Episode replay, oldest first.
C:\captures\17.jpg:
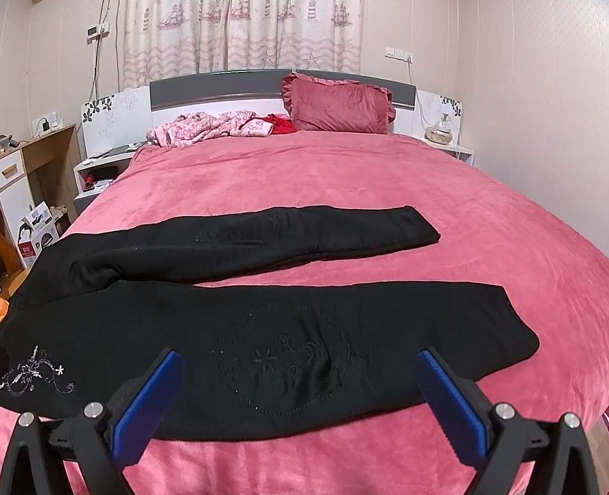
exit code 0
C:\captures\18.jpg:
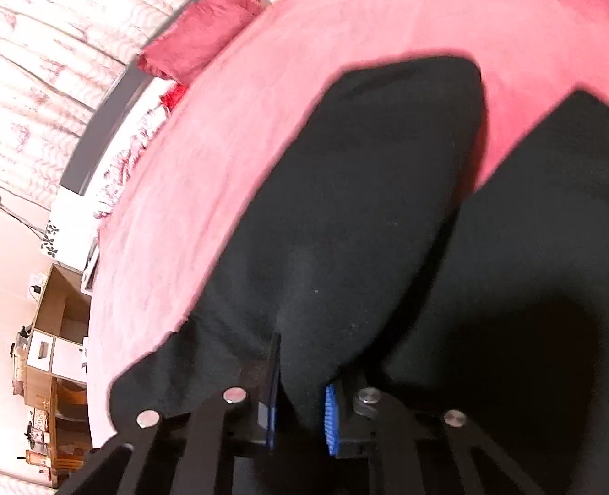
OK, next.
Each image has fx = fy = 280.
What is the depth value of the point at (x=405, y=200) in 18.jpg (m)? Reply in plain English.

In camera coordinates, the point at (x=405, y=200) in 18.jpg has a depth of 0.116 m.

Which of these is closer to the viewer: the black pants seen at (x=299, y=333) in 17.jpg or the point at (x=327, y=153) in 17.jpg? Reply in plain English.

Of the black pants seen at (x=299, y=333) in 17.jpg and the point at (x=327, y=153) in 17.jpg, the shallower in depth is the black pants seen at (x=299, y=333) in 17.jpg.

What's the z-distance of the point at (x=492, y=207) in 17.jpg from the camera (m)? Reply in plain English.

Along the camera's viewing axis, the point at (x=492, y=207) in 17.jpg is 0.698 m out.

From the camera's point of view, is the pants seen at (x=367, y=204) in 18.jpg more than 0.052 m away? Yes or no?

yes

